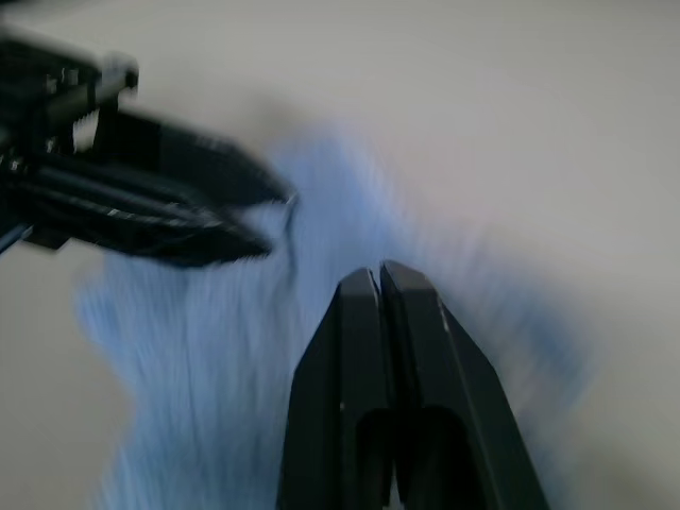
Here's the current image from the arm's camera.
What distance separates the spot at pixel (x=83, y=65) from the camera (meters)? Around 0.139 meters.
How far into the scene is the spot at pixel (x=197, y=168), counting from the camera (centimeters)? Around 15.1 centimeters.
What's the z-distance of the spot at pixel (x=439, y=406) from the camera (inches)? Around 2.2 inches.
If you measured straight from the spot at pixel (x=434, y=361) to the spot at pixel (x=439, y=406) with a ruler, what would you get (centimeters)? Around 0.7 centimeters.
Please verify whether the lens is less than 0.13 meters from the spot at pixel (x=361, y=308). Yes.
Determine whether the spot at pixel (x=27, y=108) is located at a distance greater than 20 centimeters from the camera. No.
